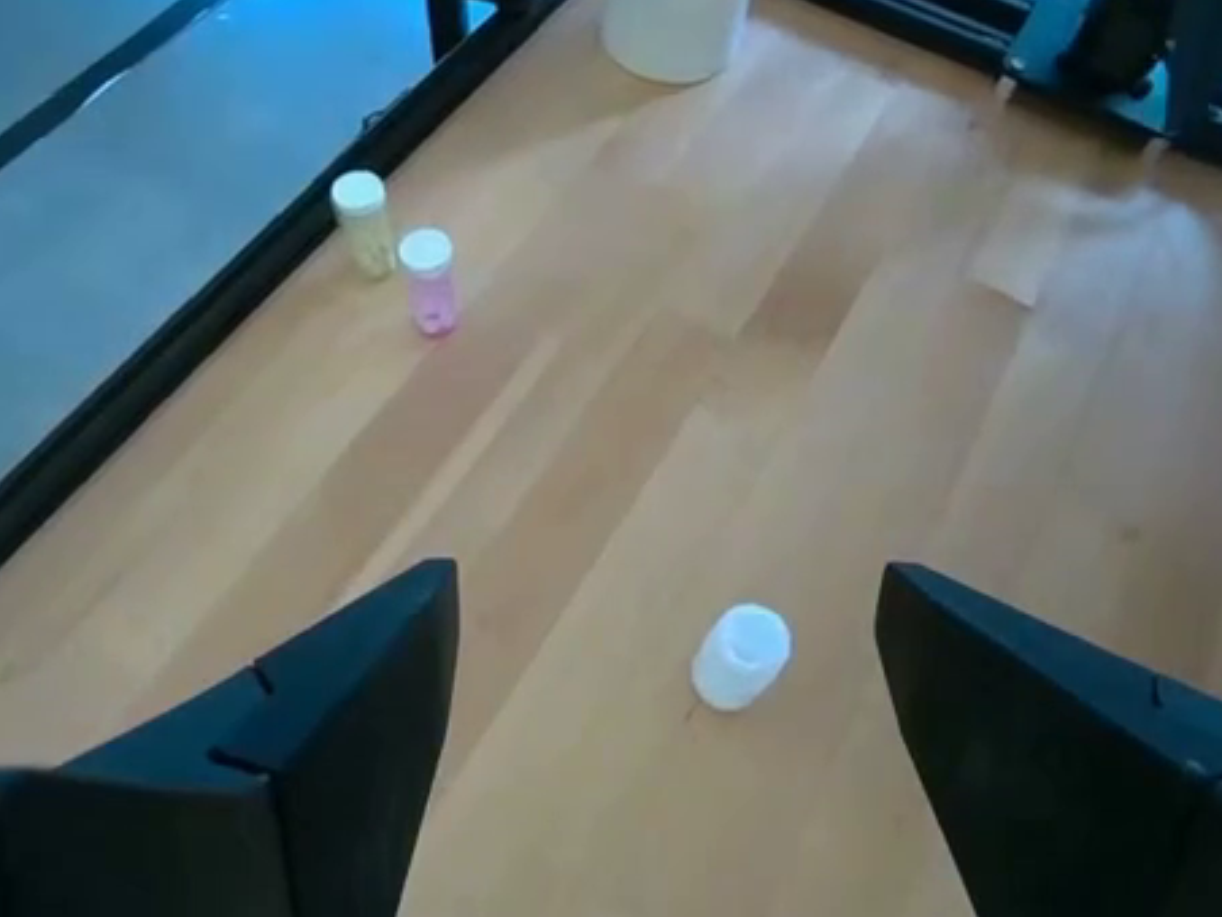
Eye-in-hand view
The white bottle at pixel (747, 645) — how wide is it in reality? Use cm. Somewhere near 3.4 centimeters.
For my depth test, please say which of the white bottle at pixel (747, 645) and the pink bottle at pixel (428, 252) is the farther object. It's the pink bottle.
